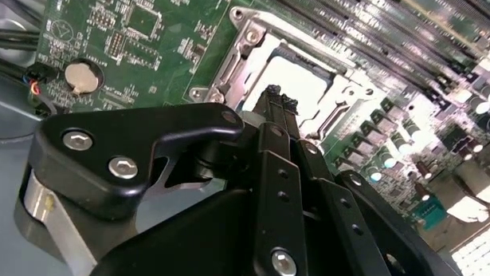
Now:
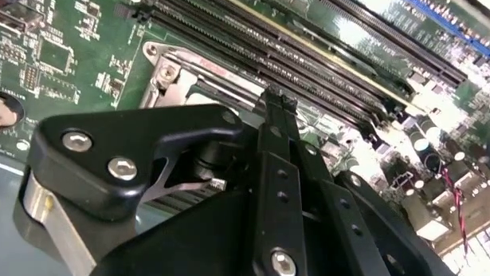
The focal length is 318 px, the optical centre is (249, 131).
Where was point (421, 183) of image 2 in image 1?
[480, 147]
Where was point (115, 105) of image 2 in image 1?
[193, 72]
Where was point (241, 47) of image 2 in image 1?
[322, 12]
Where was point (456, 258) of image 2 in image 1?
out of view
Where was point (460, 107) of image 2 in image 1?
out of view
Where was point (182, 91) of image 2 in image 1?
[264, 55]
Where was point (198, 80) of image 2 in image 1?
[280, 44]
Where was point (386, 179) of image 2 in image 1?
[444, 146]
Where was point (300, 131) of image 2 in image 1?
[368, 96]
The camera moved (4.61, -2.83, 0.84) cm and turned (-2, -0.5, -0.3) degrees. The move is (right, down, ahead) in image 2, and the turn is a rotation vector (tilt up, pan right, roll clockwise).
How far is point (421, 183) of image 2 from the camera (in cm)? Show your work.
Match in image 1: (480, 147)
Lens distortion: small
With the camera's turn undone = (480, 147) rotated by (2, 0.5, 0.3) degrees = (484, 137)
Parallax in x = 484 - 421 = 63 px
Pixels from centre = 484 - 249 = 235 px
Depth = (focal length * move right - pixels from centre * move ahead) / parallax = (318 * 4.61 - 235 * 0.84) / 63 = (1465.98 - 197.4) / 63 = 1268.58 / 63 = 20.1 cm
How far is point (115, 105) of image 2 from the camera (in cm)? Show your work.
Match in image 1: (193, 72)
Lens distortion: small
With the camera's turn undone = (193, 72) rotated by (2, 0.5, 0.3) degrees = (196, 60)
Parallax in x = 196 - 115 = 81 px
Pixels from centre = 196 - 249 = -53 px
Depth = (focal length * move right - pixels from centre * move ahead) / parallax = (318 * 4.61 - (-53) * 0.84) / 81 = (1465.98 - (-44.52)) / 81 = 1510.5 / 81 = 18.6 cm
